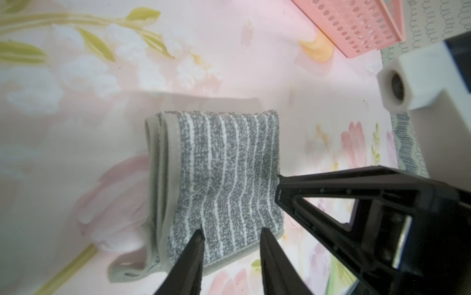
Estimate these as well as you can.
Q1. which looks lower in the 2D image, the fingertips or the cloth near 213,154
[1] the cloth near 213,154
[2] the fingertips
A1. [2]

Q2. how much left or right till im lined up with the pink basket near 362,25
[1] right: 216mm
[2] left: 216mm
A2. [1]

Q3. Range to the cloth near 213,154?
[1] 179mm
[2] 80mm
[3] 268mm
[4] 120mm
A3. [4]

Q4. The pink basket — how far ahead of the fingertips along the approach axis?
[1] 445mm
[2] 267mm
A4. [2]

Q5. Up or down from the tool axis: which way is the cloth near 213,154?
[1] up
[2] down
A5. [1]

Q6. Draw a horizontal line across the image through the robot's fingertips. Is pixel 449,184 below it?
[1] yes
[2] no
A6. [2]

